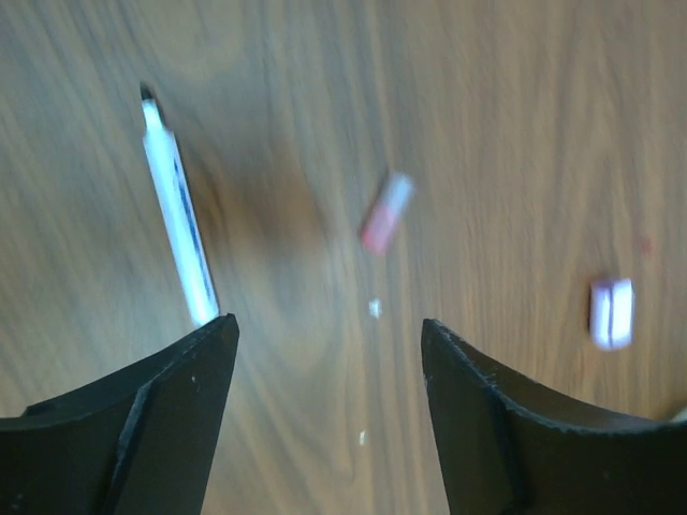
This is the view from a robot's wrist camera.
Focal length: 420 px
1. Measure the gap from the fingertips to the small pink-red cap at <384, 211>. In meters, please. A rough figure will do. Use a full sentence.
The small pink-red cap at <384, 211> lies roughly 0.09 metres from the fingertips.
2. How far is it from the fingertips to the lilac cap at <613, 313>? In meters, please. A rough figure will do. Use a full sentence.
The lilac cap at <613, 313> is located 0.21 metres from the end effector's fingertips.
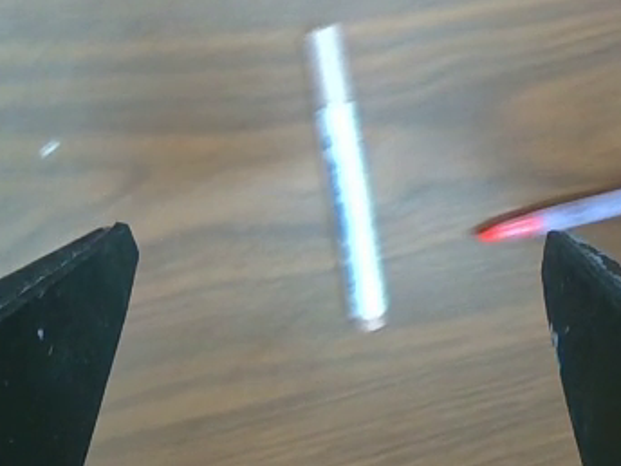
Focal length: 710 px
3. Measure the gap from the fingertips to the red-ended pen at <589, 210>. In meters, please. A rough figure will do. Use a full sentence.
The red-ended pen at <589, 210> lies roughly 0.19 metres from the fingertips.
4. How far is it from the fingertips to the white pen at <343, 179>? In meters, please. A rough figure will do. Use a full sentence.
The white pen at <343, 179> is located 0.13 metres from the end effector's fingertips.
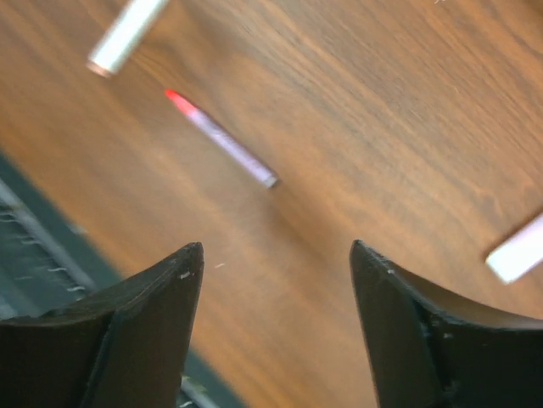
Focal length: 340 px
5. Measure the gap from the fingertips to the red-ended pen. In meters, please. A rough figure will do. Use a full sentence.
The red-ended pen lies roughly 0.13 metres from the fingertips.
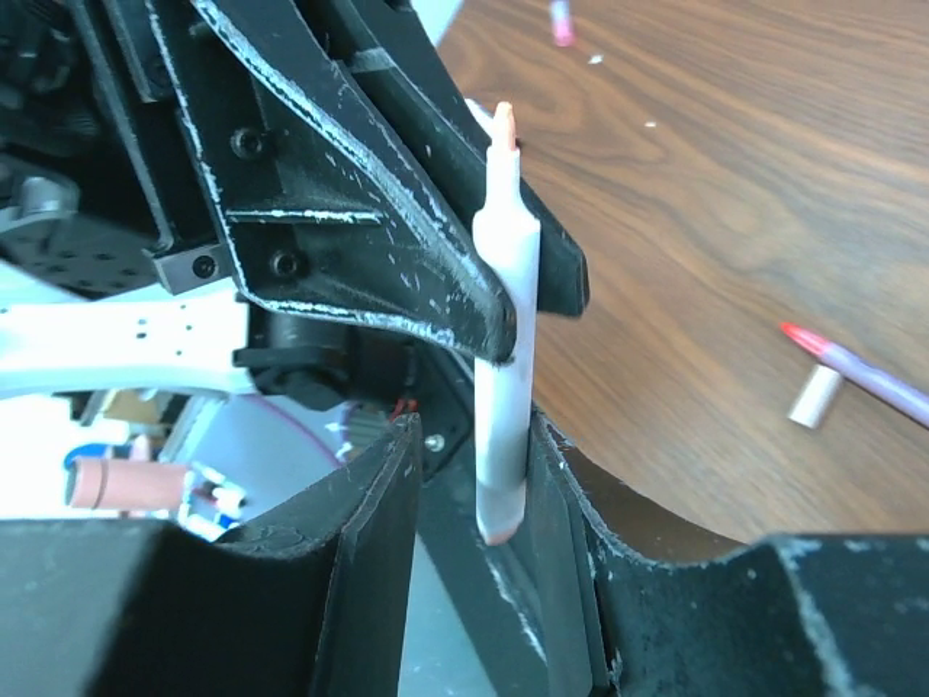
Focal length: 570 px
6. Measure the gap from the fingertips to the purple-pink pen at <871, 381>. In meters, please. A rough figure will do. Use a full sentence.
The purple-pink pen at <871, 381> lies roughly 0.22 metres from the fingertips.
